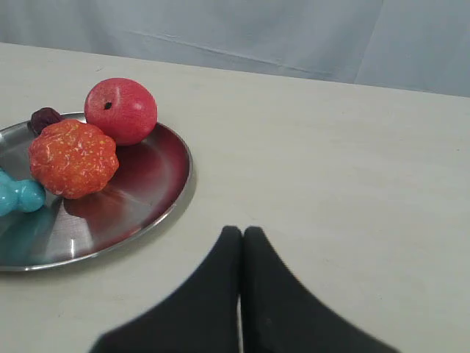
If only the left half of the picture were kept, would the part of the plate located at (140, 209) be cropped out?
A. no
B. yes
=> A
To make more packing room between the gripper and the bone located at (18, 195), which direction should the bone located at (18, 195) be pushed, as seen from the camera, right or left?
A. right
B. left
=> B
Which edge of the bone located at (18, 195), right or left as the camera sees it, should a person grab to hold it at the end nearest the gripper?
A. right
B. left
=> A
